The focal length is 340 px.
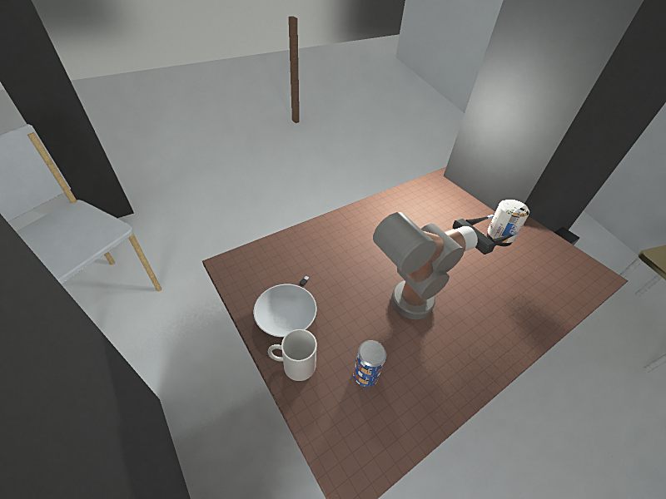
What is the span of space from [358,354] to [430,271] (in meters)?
0.280

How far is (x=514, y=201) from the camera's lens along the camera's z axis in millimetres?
991

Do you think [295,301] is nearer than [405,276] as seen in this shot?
No

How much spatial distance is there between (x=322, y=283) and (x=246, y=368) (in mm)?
803

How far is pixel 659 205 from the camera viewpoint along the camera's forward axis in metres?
2.121

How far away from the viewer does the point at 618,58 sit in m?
0.923

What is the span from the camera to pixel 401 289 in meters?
1.019

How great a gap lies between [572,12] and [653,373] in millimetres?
1773

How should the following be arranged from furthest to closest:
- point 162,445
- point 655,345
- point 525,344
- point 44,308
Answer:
point 655,345
point 162,445
point 525,344
point 44,308

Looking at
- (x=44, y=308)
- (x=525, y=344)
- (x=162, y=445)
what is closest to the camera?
(x=44, y=308)

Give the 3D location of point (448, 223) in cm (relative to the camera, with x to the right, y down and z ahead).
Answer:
(44.2, -10.1, 129.5)

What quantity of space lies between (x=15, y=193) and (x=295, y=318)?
140.6 cm

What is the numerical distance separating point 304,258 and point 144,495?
29.20 inches

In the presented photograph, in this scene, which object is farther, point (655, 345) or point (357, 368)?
point (655, 345)

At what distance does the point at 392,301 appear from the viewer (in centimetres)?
101.2

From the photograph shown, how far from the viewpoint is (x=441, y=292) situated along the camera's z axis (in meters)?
1.062

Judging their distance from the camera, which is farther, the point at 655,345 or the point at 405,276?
the point at 655,345

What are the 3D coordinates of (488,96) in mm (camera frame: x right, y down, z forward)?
(554, -548, 1206)

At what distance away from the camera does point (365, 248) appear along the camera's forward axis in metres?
1.178

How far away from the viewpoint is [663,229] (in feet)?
6.961

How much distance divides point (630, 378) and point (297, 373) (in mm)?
1810

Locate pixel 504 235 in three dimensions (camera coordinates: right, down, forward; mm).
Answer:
(505, -41, 997)

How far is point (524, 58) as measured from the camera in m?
1.062
